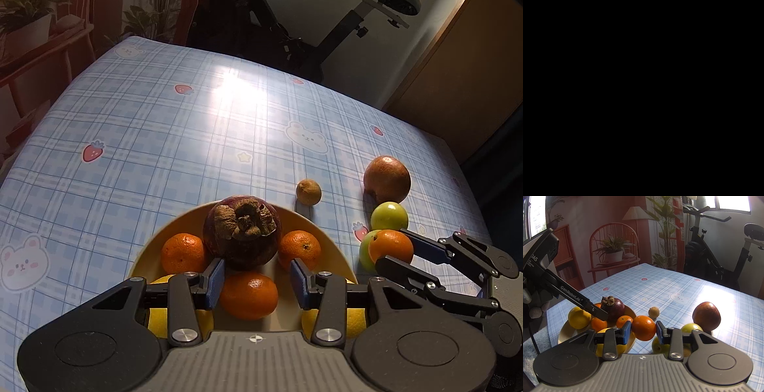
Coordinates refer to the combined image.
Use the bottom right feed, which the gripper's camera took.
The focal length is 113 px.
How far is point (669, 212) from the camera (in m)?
0.80
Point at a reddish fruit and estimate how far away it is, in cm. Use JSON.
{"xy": [706, 316], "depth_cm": 18.4}
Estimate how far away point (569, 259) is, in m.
0.71
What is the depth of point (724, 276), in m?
0.74
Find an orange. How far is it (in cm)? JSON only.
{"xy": [643, 328], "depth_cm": 12.6}
